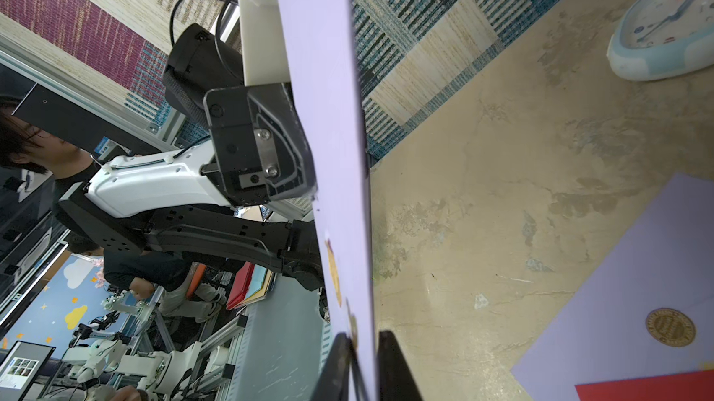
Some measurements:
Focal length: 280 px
Does the gripper lie to the left of the round gold seal?
Options: No | Yes
Yes

Moving forward 400mm, would the gripper's fingertips stop short of the small clock?
Options: Yes | No
No

in the photo, which way should the gripper shift sideways to get in line with the small clock?
Options: left | right
right

Determine whether the lilac envelope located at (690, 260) lies to the right or left of the gripper in image coordinates.
Options: left | right
right

Looking at the picture, is the round gold seal down or up from the small clock? Just say which.
Options: down | up
down

